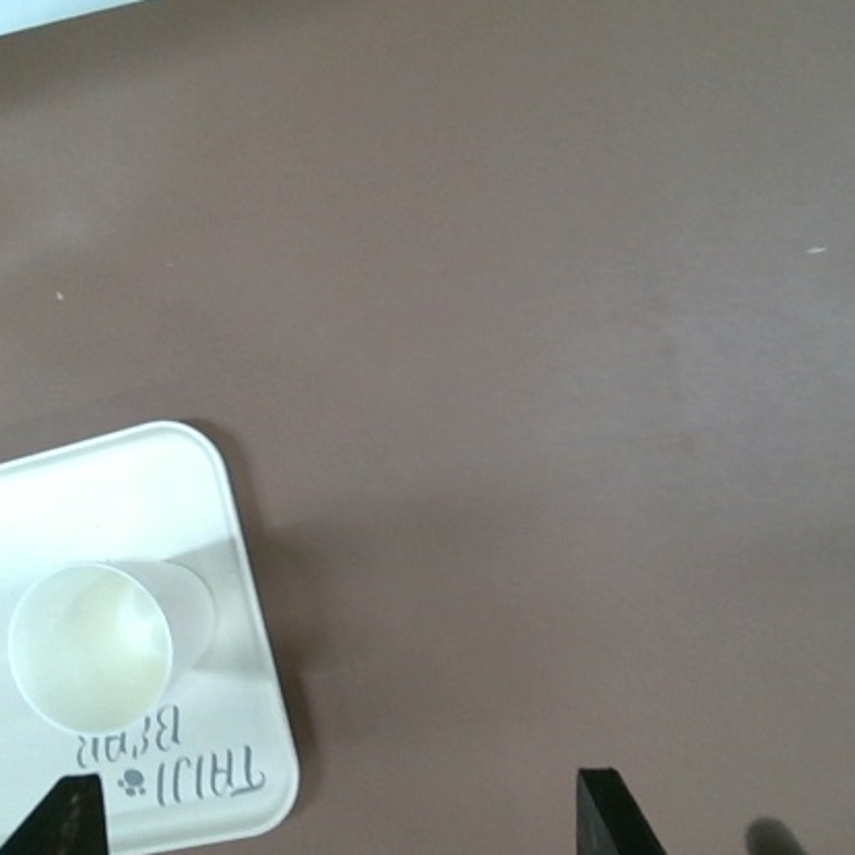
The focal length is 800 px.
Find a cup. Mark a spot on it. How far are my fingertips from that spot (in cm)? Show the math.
Where the fingertips would meet: pixel (340, 783), depth ≈ 16.4 cm
Cup: pixel (106, 635), depth ≈ 42.5 cm
Ahead = object depth − fingertip depth = 42.5 − 16.4 = 26.1 cm
Right of the fingertips ≈ -14.2 cm
Down from the fingertips ≈ 1.6 cm
Straight-line distance = √(ahead² + right² + down²) = √(26.1² + (-14.2)² + 1.6²) = 29.8 cm
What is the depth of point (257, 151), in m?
0.409
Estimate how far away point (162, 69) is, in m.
0.414
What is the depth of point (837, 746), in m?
0.381
